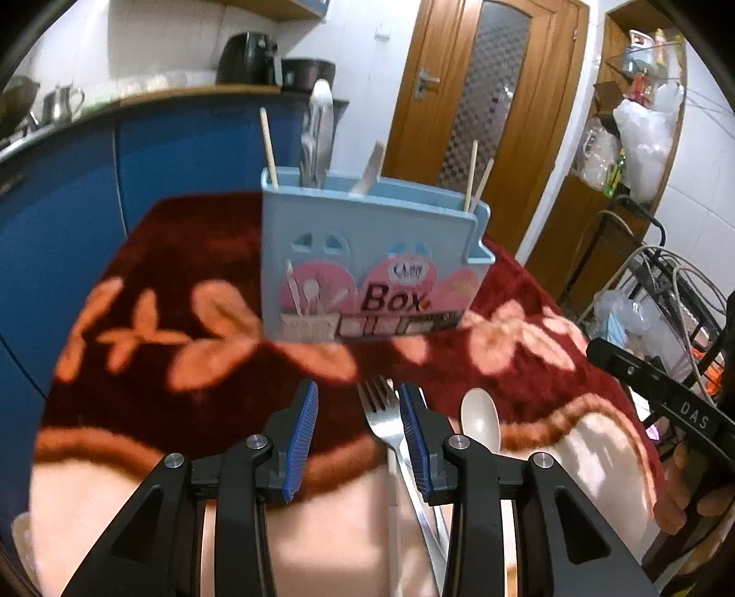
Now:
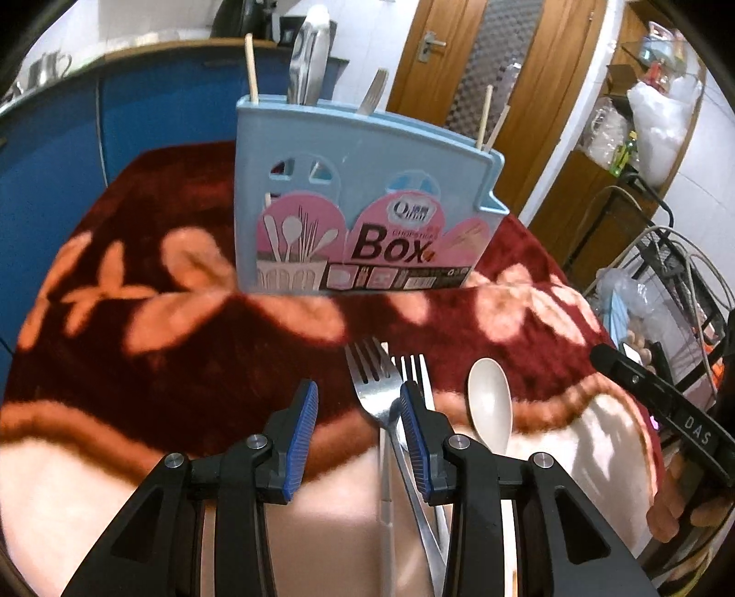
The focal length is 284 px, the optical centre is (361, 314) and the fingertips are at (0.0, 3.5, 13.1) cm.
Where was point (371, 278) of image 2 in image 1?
[378, 326]
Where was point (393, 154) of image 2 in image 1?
[391, 226]
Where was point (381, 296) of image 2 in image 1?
[386, 341]
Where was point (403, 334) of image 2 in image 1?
[405, 372]
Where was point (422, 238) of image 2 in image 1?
[419, 291]
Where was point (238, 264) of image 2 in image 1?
[264, 317]
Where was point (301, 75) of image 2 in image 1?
[310, 149]
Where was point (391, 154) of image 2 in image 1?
[389, 226]
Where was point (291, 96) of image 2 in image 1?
[304, 170]
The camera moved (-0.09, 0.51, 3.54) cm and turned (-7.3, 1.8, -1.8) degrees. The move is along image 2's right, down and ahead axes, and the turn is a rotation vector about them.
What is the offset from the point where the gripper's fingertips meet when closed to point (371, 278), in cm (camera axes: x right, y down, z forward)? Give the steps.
In image 1: (378, 326)
Lens distortion: small
With the camera's turn undone = (378, 326) rotated by (7.3, -1.8, 1.8) degrees = (369, 290)
Shift in y = 290 - 278 = 12 px
Pixels from centre = 290 - 314 = -24 px
Depth = (focal length · move down - pixels from centre · move ahead) / shift = (284 · 0.51 - (-24) · 3.54) / 12 = (144.84 - (-84.96)) / 12 = 229.8 / 12 = 19.2 cm
Right of the camera = (x - centre x) · depth / focal length = (371 - 361) · 19.2 / 284 = 0.7 cm
Down from the camera = (y - centre y) · depth / focal length = (278 - 314) · 19.2 / 284 = -2.4 cm
Offset = (right, down, depth) - fingertips = (0.7, -2.4, 19.2) - (0.0, 3.5, 13.1) = (0.7, -5.9, 6.1) cm
Between the fingers? no
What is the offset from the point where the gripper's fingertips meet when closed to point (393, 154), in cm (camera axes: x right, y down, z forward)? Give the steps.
In image 1: (391, 226)
Lens distortion: too large to triangulate
Depth ≈ 12.5 cm
Right of the camera ≈ 1.6 cm
Down from the camera ≈ -8.0 cm
Offset = (right, down, depth) - fingertips = (1.6, -8.0, 12.5) - (0.0, 3.5, 13.1) = (1.6, -11.5, -0.6) cm
Between the fingers? no
